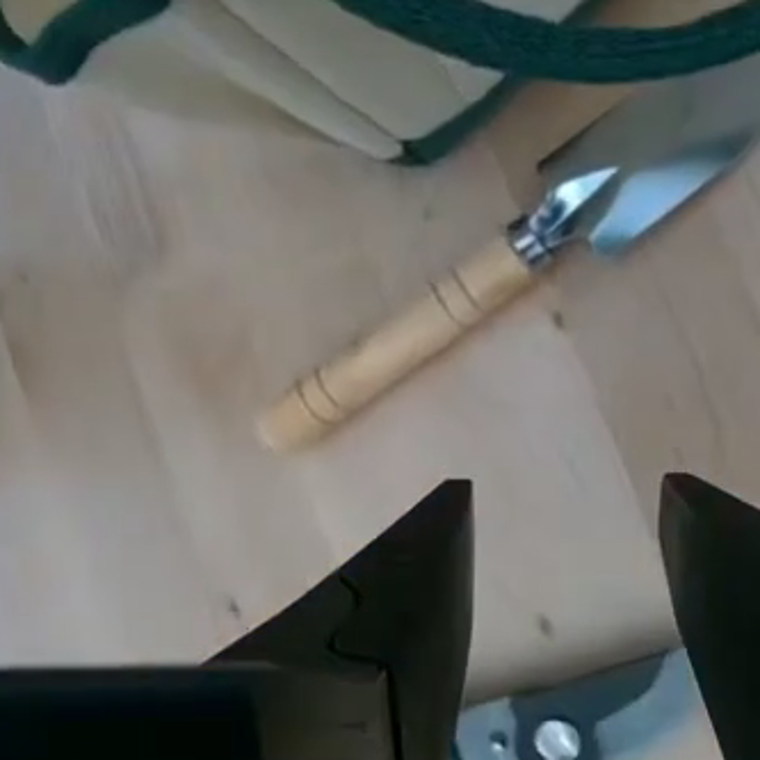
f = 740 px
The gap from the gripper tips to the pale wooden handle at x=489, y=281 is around 0.106 m.
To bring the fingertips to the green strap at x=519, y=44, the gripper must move 0.006 m left, 0.064 m up and 0.020 m forward.
